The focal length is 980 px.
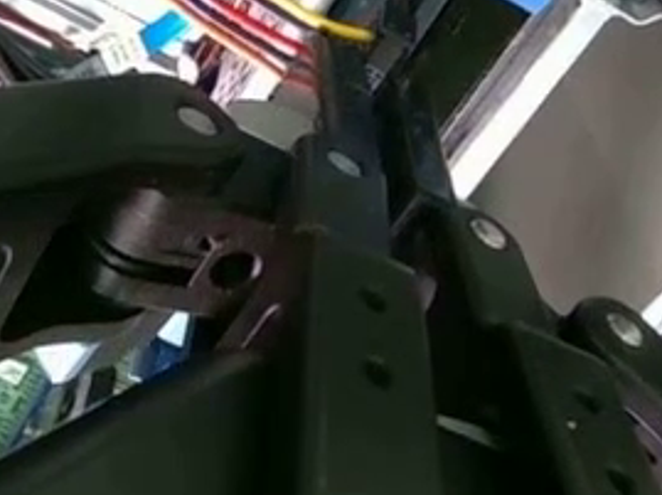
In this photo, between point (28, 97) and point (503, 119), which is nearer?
point (28, 97)

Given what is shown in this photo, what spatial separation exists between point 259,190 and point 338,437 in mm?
48

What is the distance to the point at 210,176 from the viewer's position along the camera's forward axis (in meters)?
0.109

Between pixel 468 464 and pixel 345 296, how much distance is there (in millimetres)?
19

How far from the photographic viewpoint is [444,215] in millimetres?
125

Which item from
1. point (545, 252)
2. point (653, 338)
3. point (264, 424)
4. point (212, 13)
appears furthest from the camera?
point (545, 252)

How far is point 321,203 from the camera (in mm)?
111

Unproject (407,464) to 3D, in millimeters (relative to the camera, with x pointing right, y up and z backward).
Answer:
(6, -17, -77)

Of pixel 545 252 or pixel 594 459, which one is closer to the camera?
pixel 594 459

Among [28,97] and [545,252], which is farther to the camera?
[545,252]

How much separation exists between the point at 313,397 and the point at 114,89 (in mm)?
47

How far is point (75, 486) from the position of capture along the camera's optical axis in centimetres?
7.1

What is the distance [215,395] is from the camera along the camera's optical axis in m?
0.085

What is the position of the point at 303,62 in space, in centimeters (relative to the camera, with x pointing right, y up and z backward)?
(-0.5, 3.1, -16.0)

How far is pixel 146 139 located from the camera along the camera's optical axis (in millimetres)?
104

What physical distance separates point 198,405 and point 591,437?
0.117 feet

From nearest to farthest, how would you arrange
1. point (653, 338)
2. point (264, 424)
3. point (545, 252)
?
1. point (264, 424)
2. point (653, 338)
3. point (545, 252)

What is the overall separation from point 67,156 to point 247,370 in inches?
1.09

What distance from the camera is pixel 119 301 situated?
0.367 ft

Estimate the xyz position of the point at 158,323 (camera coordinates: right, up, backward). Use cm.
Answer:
(-2.1, -0.9, -12.0)

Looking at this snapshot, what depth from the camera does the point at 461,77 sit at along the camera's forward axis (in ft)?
0.538

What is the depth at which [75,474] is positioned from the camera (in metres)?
0.072
